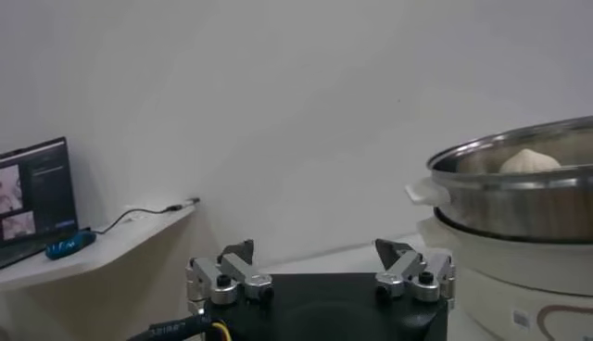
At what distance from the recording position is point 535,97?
2.176ft

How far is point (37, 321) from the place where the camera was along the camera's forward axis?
88.1 cm

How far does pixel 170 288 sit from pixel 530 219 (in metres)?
0.831

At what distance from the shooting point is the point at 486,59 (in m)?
0.675

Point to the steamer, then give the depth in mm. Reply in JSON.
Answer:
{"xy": [528, 198], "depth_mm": 285}

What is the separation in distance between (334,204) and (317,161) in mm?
114

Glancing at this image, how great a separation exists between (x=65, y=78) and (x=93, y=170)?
0.791 ft

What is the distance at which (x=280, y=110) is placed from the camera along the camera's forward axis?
73.6 cm

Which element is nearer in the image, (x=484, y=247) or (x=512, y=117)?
(x=484, y=247)

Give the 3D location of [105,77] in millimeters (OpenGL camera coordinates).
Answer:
(-482, 247, -763)

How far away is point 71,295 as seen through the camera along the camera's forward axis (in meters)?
0.859

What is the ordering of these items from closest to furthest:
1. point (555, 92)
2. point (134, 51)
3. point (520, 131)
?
point (520, 131), point (555, 92), point (134, 51)

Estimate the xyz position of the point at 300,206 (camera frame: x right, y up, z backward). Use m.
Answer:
(0.010, -0.077, -0.768)

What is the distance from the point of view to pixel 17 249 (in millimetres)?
746

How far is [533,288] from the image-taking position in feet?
1.003

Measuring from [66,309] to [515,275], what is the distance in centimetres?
108.3

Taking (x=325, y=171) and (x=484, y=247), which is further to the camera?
(x=325, y=171)

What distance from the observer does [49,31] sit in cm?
75.9
